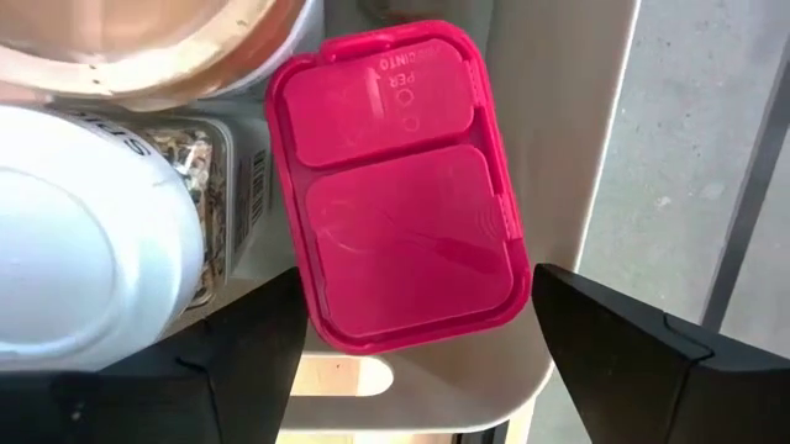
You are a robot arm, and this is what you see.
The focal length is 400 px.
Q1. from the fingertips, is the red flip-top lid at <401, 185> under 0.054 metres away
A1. yep

